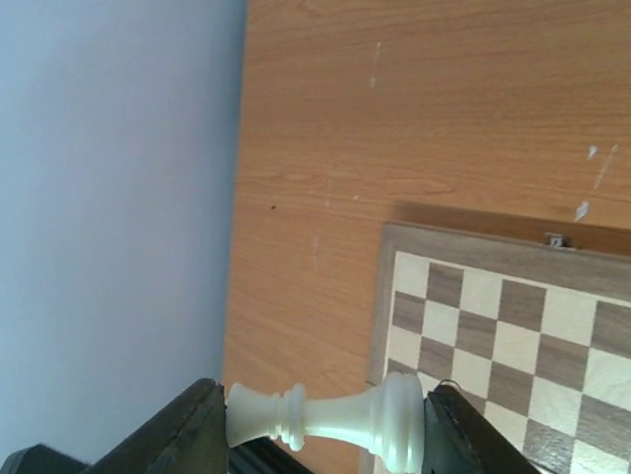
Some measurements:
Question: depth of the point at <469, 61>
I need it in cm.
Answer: It's about 37.3cm away.

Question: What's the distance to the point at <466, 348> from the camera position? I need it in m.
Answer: It's about 0.357m away.

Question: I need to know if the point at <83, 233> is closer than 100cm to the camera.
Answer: yep

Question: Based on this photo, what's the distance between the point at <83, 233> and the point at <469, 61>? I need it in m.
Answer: I'd say 0.457m.

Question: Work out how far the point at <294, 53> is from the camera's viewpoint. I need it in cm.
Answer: Somewhere near 52.9cm.

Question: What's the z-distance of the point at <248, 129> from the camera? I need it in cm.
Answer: It's 60.1cm away.

